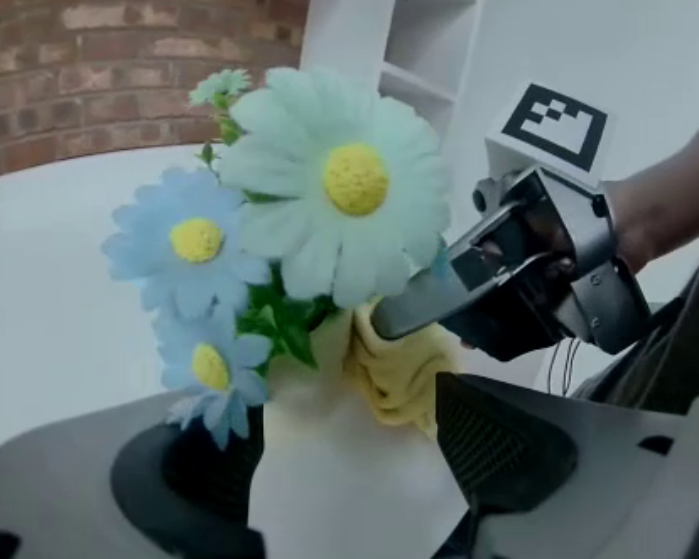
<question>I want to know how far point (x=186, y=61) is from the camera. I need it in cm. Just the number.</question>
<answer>34.6</answer>
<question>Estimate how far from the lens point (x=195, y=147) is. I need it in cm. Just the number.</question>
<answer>41.0</answer>
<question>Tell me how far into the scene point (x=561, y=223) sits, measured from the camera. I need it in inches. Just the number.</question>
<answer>3.9</answer>
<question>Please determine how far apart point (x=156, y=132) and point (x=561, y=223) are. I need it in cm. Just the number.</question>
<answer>63.5</answer>
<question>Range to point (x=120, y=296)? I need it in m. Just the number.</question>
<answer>0.199</answer>
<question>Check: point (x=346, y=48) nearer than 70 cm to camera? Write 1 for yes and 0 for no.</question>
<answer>1</answer>
